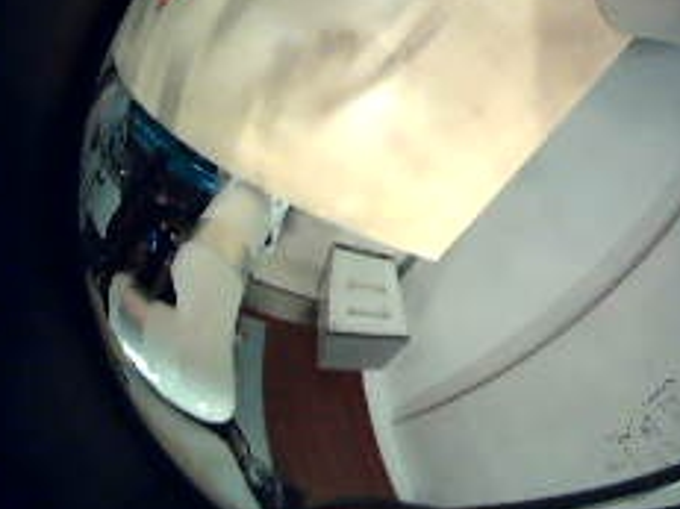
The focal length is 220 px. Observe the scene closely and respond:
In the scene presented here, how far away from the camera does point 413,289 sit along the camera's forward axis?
4.251 feet

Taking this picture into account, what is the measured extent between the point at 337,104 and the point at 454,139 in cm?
16.1

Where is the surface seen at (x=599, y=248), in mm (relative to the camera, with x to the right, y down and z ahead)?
(698, 36, 332)

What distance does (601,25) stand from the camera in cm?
3.6

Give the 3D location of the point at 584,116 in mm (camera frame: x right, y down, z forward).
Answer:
(851, -517, 351)

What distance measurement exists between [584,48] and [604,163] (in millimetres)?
542

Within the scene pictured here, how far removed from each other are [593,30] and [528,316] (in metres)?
0.819

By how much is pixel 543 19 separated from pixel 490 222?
0.853 meters

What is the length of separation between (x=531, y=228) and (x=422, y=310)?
74.3 cm

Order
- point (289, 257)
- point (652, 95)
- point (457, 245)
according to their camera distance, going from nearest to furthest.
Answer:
point (652, 95), point (457, 245), point (289, 257)

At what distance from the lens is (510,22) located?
4.46 inches

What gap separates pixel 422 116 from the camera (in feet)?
0.760

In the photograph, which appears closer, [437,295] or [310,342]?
[437,295]

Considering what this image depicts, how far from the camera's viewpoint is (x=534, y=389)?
49.5 cm

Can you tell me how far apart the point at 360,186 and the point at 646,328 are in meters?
0.750

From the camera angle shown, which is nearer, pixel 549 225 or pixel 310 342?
pixel 549 225

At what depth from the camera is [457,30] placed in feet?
0.483

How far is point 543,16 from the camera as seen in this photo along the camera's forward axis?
0.282ft

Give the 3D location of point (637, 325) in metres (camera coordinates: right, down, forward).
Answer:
(0.659, 0.266, 0.208)

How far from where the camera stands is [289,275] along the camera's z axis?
1601 millimetres

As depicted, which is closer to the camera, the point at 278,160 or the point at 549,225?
the point at 278,160

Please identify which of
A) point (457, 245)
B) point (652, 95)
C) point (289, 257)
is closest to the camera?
point (652, 95)

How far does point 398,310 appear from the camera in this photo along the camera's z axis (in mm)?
1157
